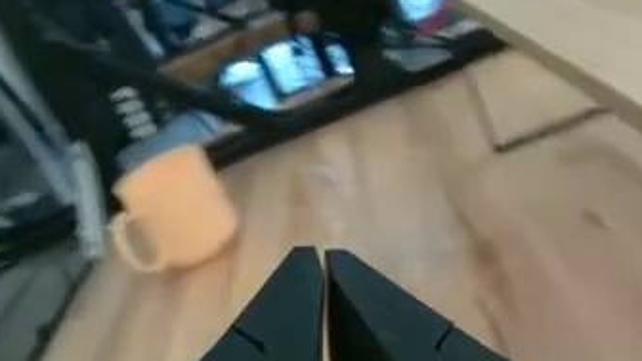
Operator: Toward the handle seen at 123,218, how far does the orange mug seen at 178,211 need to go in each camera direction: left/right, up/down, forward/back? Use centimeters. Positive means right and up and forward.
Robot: (-4.5, -0.6, -1.1)
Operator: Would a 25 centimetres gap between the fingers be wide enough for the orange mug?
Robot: yes
